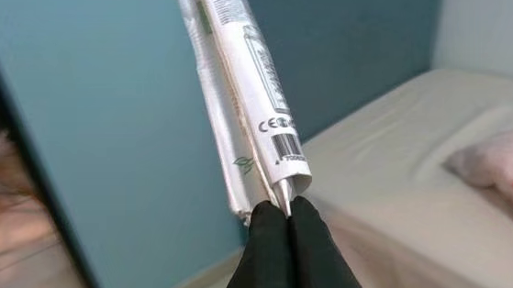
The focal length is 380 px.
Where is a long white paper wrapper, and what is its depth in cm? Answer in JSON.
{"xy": [260, 105], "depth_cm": 12.3}
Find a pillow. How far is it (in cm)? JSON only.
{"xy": [508, 161], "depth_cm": 67.8}
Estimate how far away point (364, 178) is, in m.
0.857
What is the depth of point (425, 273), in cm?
64.8
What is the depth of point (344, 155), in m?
0.938
